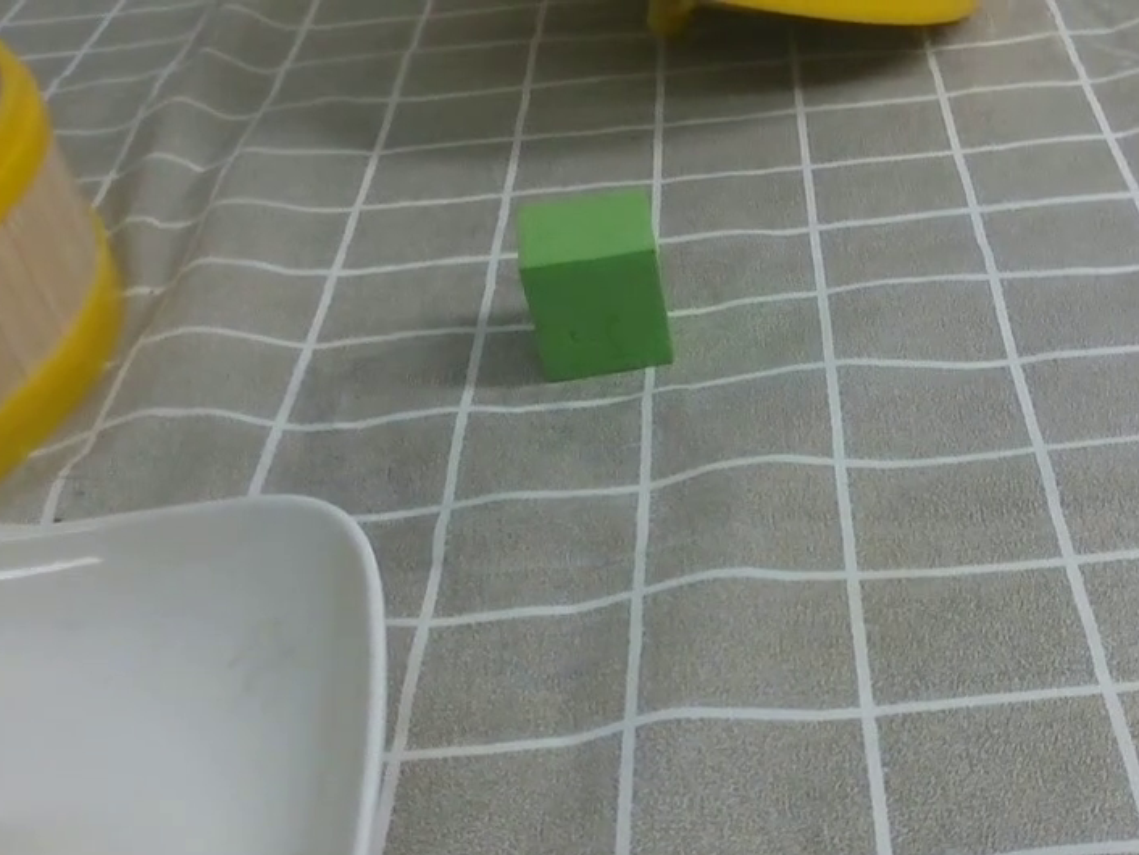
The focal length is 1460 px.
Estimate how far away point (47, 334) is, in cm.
39.6
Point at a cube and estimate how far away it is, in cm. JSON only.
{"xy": [584, 236], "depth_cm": 38.4}
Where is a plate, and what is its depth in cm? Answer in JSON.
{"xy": [89, 688], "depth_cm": 30.7}
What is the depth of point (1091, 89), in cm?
50.1
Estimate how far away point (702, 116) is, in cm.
51.1
